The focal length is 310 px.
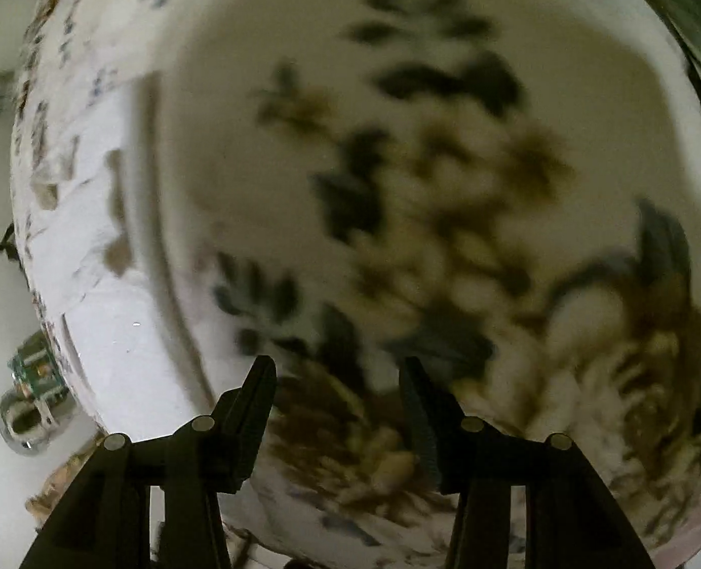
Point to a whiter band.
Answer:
(101,254)

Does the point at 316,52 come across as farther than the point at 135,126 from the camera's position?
No

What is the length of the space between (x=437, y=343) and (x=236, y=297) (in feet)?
0.322

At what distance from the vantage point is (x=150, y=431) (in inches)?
10.35

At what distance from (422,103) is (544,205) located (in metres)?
0.056

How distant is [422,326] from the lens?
0.406 feet

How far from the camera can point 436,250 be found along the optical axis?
4.40 inches

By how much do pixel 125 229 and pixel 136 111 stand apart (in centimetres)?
7.8

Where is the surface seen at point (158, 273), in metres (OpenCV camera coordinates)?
(-0.117, -0.006, 0.165)

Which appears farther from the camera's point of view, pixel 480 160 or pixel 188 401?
pixel 188 401

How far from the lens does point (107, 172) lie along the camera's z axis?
15.2 cm

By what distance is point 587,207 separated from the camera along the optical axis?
0.285 feet

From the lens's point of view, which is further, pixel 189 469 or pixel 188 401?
pixel 188 401

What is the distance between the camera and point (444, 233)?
109mm

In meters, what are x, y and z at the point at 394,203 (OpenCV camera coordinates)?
(0.016, -0.029, 0.111)

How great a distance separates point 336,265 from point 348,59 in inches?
3.27

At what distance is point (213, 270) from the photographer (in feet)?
0.488

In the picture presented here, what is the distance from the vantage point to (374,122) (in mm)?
102
